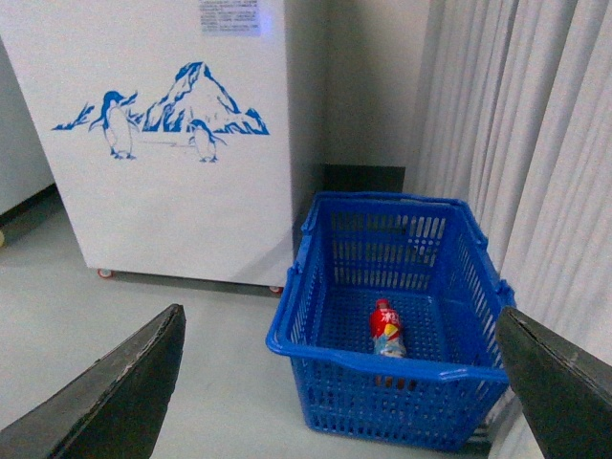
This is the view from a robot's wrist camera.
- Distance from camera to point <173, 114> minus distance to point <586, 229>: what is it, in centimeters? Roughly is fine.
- Roughly 27 centimeters.
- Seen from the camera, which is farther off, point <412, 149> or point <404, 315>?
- Point <412, 149>.
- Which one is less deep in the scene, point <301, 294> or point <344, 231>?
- Point <301, 294>.
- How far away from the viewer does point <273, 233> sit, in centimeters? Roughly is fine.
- Roughly 79 centimeters.
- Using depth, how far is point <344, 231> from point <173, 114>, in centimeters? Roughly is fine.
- Roughly 41 centimeters.
